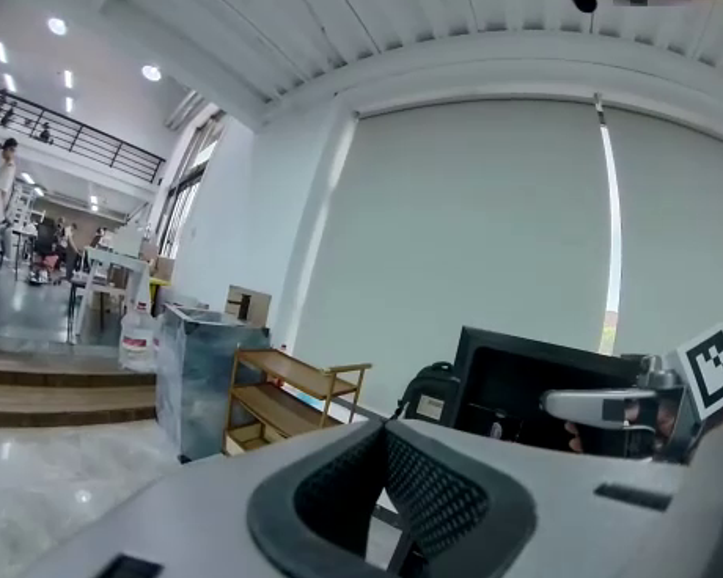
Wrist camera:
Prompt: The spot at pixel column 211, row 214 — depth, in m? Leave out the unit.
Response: 2.385

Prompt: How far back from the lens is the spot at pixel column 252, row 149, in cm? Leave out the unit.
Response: 220.5

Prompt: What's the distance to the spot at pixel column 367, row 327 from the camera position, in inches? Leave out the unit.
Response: 53.8

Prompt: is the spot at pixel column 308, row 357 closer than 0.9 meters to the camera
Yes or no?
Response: no

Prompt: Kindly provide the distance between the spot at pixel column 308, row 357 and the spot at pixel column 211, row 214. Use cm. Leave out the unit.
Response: 201.9

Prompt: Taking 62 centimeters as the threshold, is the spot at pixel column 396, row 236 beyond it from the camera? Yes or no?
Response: yes

